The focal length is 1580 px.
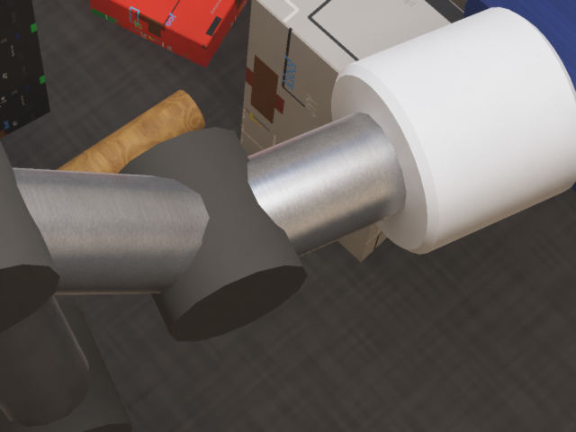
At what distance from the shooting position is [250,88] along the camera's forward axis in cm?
80.7

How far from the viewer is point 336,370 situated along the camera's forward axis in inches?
32.83

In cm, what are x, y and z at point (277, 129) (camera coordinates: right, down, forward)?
(-0.5, -4.5, 81.7)

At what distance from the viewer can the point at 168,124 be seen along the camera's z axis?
85.7 centimetres

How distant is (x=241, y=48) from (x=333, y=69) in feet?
0.646

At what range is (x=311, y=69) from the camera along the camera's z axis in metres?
0.735

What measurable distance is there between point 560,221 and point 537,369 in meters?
0.088

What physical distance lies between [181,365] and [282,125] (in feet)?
0.450

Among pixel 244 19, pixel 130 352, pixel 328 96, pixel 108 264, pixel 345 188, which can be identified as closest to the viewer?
pixel 108 264

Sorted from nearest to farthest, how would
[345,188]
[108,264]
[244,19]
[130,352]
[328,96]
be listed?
1. [108,264]
2. [345,188]
3. [328,96]
4. [130,352]
5. [244,19]

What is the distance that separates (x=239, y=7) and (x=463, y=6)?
0.419ft

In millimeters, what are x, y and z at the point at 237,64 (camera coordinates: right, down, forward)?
(-29, -86, 902)

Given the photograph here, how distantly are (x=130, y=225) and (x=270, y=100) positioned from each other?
30.1 centimetres

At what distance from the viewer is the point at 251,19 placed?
0.747 metres

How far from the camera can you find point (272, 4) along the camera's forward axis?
0.727 metres

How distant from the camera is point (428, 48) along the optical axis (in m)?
0.564

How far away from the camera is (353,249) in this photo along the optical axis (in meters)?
0.854

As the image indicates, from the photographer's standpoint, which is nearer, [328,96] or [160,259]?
[160,259]

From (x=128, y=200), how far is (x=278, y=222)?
5.9 cm

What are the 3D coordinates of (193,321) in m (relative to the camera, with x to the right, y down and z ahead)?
(-0.032, 0.036, 0.541)

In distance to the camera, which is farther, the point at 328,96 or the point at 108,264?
the point at 328,96

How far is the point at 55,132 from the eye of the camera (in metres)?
0.878
